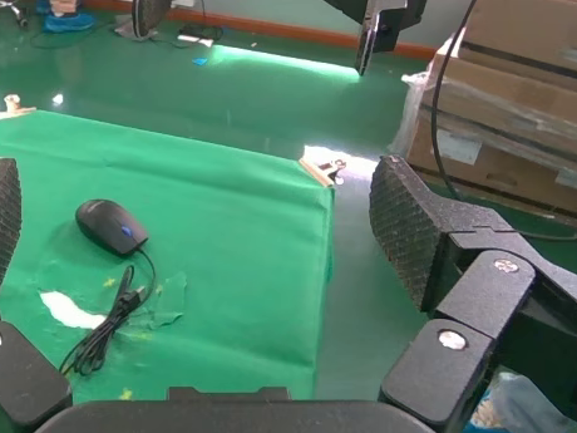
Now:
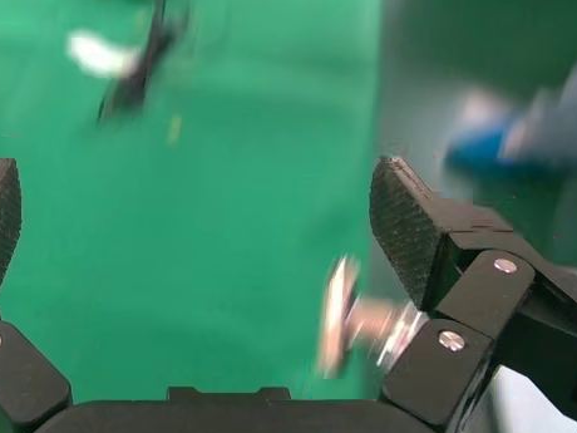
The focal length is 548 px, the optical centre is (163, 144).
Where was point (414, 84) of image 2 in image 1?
[387, 333]
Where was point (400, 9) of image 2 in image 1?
[372, 255]
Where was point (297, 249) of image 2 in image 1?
out of view
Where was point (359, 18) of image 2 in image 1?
[308, 292]
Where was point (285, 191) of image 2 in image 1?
out of view
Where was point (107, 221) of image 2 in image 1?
out of view
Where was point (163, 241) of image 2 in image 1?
out of view
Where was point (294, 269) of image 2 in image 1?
out of view
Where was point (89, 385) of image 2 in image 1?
out of view
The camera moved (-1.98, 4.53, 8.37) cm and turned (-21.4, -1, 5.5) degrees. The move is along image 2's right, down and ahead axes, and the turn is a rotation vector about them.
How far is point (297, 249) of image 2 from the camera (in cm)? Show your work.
In image 1: out of view, so can't triangulate
Depth: about 43.3 cm
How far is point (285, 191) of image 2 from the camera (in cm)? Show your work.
In image 1: out of view, so can't triangulate
Depth: about 46.4 cm
